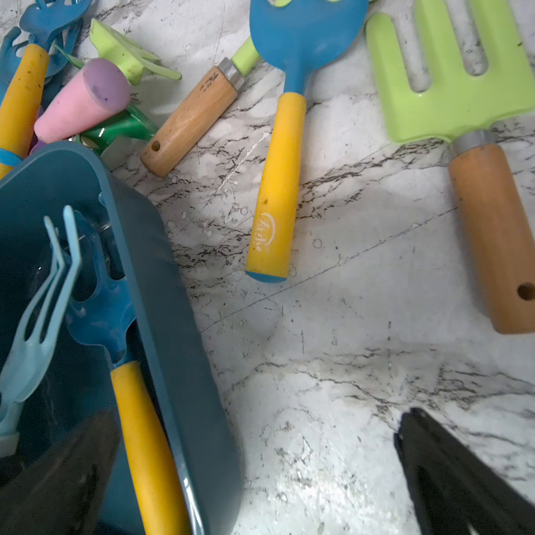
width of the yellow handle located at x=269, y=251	2.1 cm.
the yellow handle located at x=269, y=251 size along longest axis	10.3 cm.
